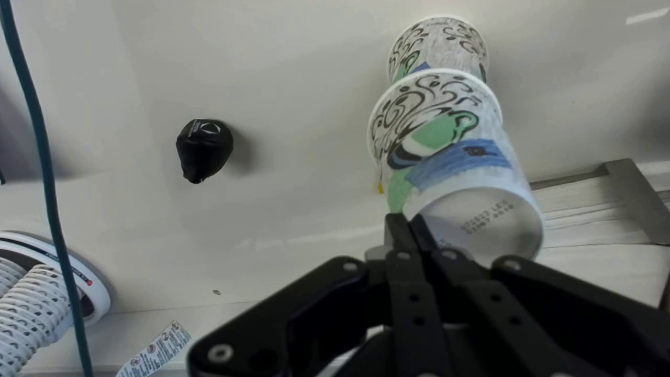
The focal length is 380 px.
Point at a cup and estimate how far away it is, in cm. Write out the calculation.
Location: (443, 155)
Opposite edges: (387, 198), (513, 149)
Size in pixels = sqrt((513 - 387)^2 + (198 - 149)^2) = 135 px
Actual size ≈ 6.3 cm
Depth = focal length * actual size / size in pixels = 380 * 6.3 / 135 = 17.7 cm
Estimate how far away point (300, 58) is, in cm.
36.1
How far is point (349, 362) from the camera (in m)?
0.086
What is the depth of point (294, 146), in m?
0.427
